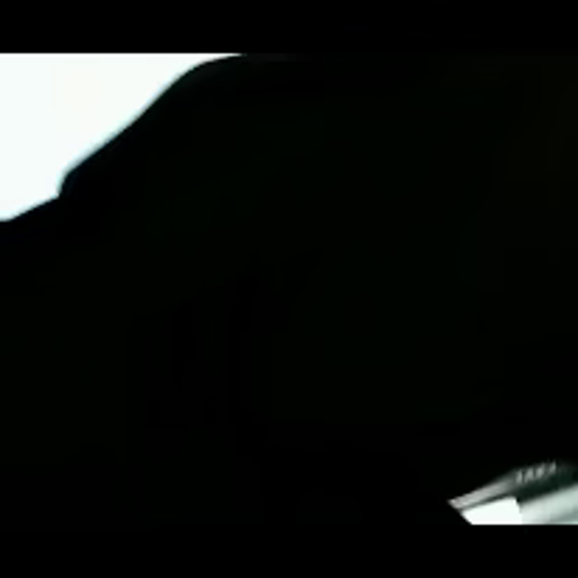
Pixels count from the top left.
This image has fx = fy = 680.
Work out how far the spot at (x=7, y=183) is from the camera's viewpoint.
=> ~0.363 meters
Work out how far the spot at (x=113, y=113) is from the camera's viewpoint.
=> ~0.380 meters
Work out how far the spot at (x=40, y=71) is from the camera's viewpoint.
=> ~0.373 meters
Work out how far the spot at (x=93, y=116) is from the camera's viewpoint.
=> ~0.377 meters
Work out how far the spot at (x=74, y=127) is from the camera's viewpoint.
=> ~0.373 meters
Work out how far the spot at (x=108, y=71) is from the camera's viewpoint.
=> ~0.382 meters
